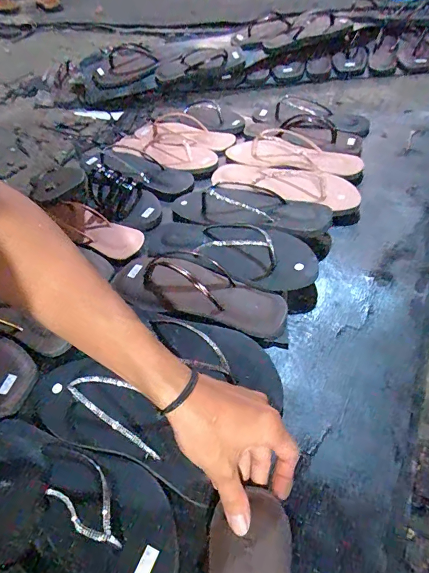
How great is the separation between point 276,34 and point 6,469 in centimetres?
107.8

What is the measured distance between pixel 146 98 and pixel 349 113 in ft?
1.651

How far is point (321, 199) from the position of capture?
60.3 centimetres

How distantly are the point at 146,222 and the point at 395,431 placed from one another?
45.0 cm

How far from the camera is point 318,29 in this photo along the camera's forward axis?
1.041 metres

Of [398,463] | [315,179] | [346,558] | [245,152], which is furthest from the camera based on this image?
[245,152]

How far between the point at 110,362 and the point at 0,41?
157.5cm

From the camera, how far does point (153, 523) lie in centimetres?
34.4

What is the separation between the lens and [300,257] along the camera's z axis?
504 millimetres

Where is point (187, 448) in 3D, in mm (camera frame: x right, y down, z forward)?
(-21, 125, 291)

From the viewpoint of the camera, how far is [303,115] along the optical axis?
2.440ft

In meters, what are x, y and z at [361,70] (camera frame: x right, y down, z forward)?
(0.369, -0.541, 0.940)

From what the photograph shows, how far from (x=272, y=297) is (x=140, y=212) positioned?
276mm

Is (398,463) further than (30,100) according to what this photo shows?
No

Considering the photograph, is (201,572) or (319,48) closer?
(201,572)

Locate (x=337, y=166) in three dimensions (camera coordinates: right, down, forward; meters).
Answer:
(0.219, -0.214, 0.671)

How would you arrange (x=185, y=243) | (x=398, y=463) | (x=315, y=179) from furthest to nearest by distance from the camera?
(x=315, y=179)
(x=185, y=243)
(x=398, y=463)

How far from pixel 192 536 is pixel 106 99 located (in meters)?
0.996

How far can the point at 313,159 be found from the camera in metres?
0.695

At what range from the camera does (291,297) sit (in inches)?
19.46

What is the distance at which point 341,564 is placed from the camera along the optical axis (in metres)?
0.310

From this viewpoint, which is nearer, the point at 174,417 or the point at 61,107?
the point at 174,417

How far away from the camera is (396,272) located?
517mm
